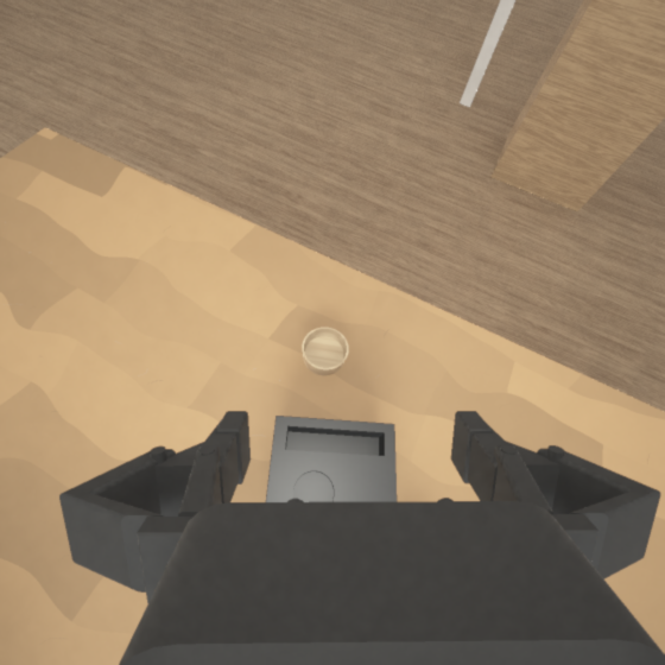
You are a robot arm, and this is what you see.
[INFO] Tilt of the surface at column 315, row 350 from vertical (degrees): 90 deg
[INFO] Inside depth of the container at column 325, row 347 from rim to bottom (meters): 0.012 metres
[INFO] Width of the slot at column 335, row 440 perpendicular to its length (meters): 0.014 metres
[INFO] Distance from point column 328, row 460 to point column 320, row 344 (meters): 0.104 metres
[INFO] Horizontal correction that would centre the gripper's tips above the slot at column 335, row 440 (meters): 0.013 metres
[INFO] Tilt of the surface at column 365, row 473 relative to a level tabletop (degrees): 0 deg
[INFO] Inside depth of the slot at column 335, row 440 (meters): 0.017 metres
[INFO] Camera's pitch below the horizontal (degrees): 63 deg
